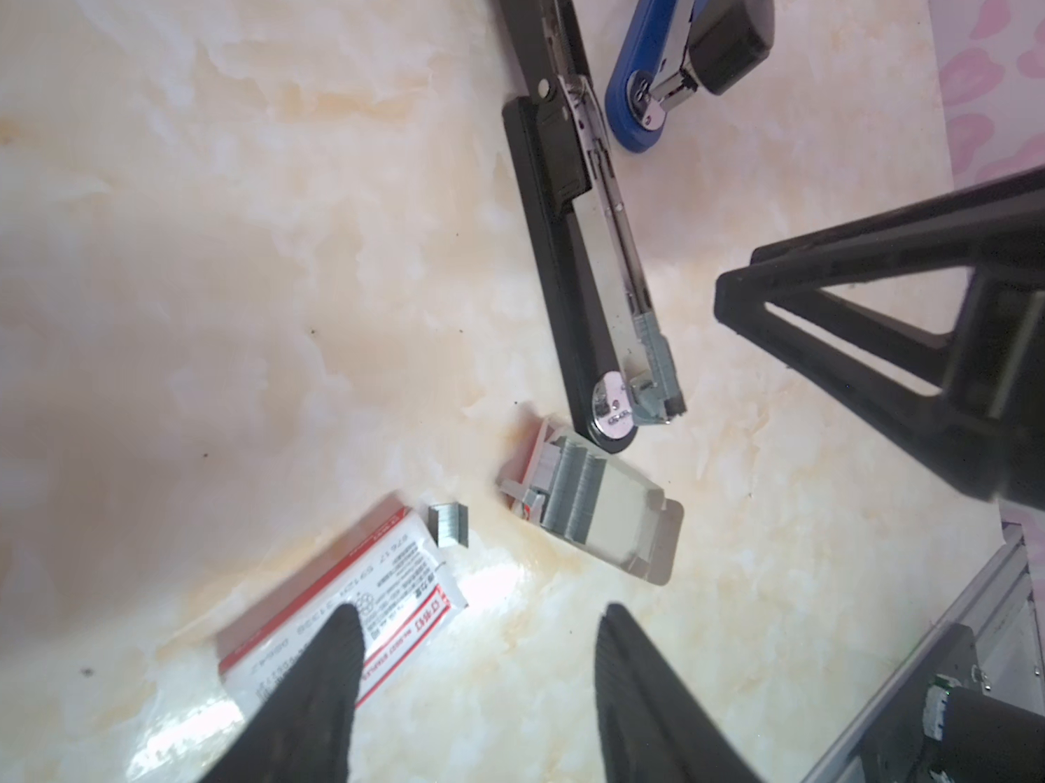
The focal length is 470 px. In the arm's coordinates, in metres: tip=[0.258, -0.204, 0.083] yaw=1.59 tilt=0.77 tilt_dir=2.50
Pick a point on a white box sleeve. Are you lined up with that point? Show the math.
White box sleeve: at (383, 568)
Spot straight below the gripper: (367, 554)
Error right in the image ≈ 0.005 m
Error up in the image ≈ -0.005 m
Image right, in the arm's axes = (cos(yaw), sin(yaw)) = (cos(1.59), sin(1.59)) = (-0.019, 1.000)
Image up, in the arm's axes = (-sin(yaw), cos(yaw)) = (-1.000, -0.019)
Move = error right · image right + error up · image up = 0.005 · (-0.019, 1.000) + (-0.005) · (-1.000, -0.019) = (0.005, 0.005) m
Goal = tip + move = (0.258, -0.204) + (0.005, 0.005) = (0.263, -0.199) m
Length of the move = √(0.005² + 0.005²) = 0.007 m
Lined up (within 0.02 m)? 0.007 < 0.02, so yes
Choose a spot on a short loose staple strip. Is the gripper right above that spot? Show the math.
Short loose staple strip: at (448, 525)
Spot straight below the gripper: (367, 554)
Error right in the image ≈ 0.034 m
Error up in the image ≈ 0.003 m
Image right, in the arm's axes = (cos(yaw), sin(yaw)) = (cos(1.59), sin(1.59)) = (-0.019, 1.000)
Image up, in the arm's axes = (-sin(yaw), cos(yaw)) = (-1.000, -0.019)
Move = error right · image right + error up · image up = 0.034 · (-0.019, 1.000) + 0.003 · (-1.000, -0.019) = (-0.004, 0.034) m
Goal = tip + move = (0.258, -0.204) + (-0.004, 0.034) = (0.254, -0.170) m
Length of the move = √((-0.004)² + 0.034²) = 0.034 m
Lined up (within 0.02 m)? 0.034 ≥ 0.02, so no
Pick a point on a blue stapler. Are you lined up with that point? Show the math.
Blue stapler: at (688, 45)
Spot straight below the gripper: (367, 554)
Error right in the image ≈ 0.127 m
Error up in the image ≈ 0.192 m
Image right, in the arm's axes = (cos(yaw), sin(yaw)) = (cos(1.59), sin(1.59)) = (-0.019, 1.000)
Image up, in the arm's axes = (-sin(yaw), cos(yaw)) = (-1.000, -0.019)
Move = error right · image right + error up · image up = 0.127 · (-0.019, 1.000) + 0.192 · (-1.000, -0.019) = (-0.194, 0.123) m
Goal = tip + move = (0.258, -0.204) + (-0.194, 0.123) = (0.064, -0.081) m
Length of the move = √((-0.194)² + 0.123²) = 0.230 m
Lined up (within 0.02 m)? 0.230 ≥ 0.02, so no
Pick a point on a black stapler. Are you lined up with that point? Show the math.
Black stapler: at (549, 161)
Spot straight below the gripper: (367, 554)
Error right in the image ≈ 0.072 m
Error up in the image ≈ 0.141 m
Image right, in the arm's axes = (cos(yaw), sin(yaw)) = (cos(1.59), sin(1.59)) = (-0.019, 1.000)
Image up, in the arm's axes = (-sin(yaw), cos(yaw)) = (-1.000, -0.019)
Move = error right · image right + error up · image up = 0.072 · (-0.019, 1.000) + 0.141 · (-1.000, -0.019) = (-0.142, 0.069) m
Goal = tip + move = (0.258, -0.204) + (-0.142, 0.069) = (0.116, -0.135) m
Length of the move = √((-0.142)² + 0.069²) = 0.158 m
Lined up (within 0.02 m)? 0.158 ≥ 0.02, so no
